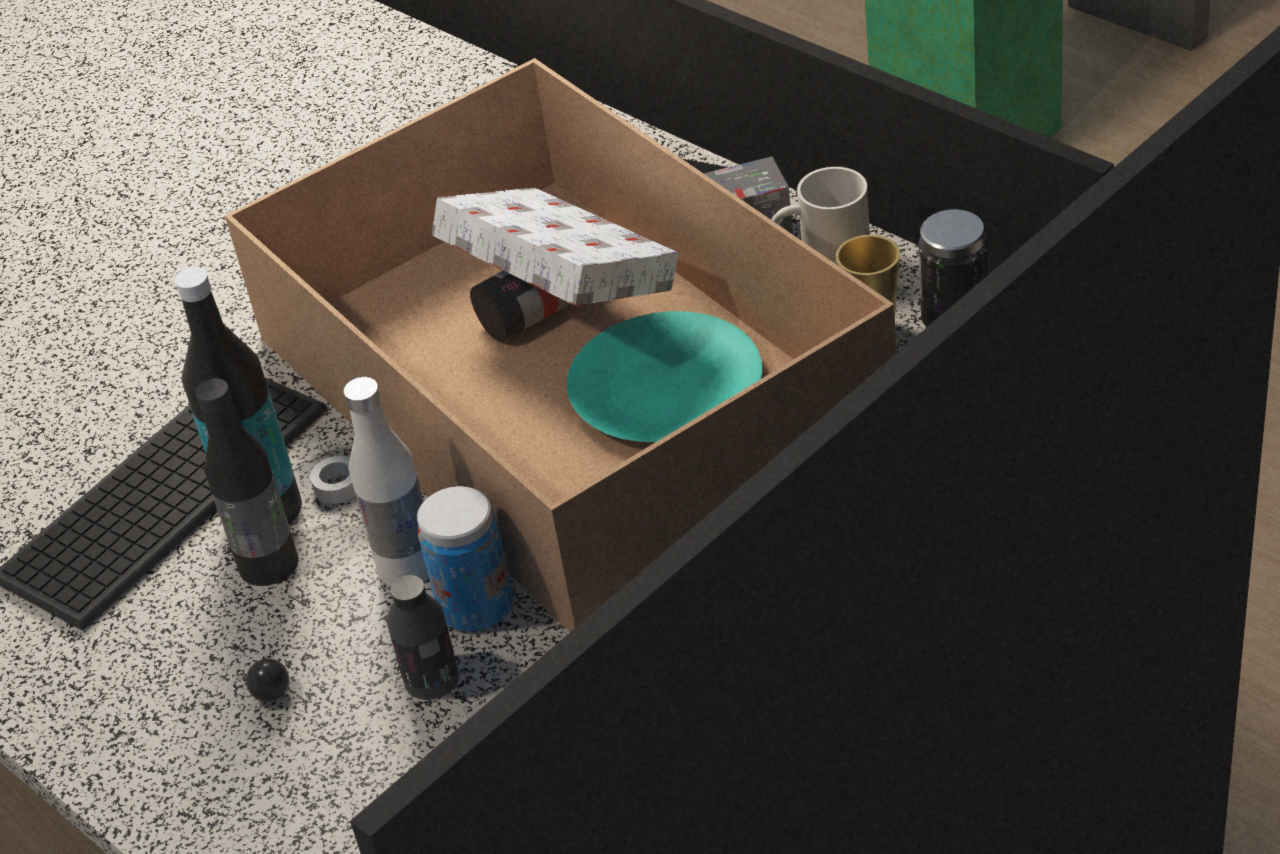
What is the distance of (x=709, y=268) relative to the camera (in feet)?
7.91

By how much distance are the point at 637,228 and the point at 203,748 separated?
0.79 m

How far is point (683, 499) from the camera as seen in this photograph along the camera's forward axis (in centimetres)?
209.6

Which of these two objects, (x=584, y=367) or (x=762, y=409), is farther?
(x=584, y=367)

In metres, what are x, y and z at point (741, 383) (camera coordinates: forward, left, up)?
(2.316, -0.104, 0.045)

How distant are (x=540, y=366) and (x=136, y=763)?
0.61 metres

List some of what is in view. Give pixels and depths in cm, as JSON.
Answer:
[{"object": "mug", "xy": [830, 209], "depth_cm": 238.7}, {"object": "bottle", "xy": [384, 486], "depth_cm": 208.9}]

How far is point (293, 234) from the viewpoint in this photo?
7.983 feet

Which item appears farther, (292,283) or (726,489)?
(292,283)

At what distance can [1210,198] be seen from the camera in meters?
1.96

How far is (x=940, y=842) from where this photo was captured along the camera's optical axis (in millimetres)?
2097

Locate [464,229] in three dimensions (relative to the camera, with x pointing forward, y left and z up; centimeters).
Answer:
(234.8, 18.2, 20.5)

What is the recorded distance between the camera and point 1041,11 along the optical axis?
384.1 cm

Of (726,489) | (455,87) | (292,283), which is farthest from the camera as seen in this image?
(455,87)

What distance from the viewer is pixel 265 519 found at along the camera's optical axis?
215.0 centimetres

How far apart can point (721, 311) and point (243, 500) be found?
58.1cm

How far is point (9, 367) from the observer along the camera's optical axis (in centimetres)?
249.9

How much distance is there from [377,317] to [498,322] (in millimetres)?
162
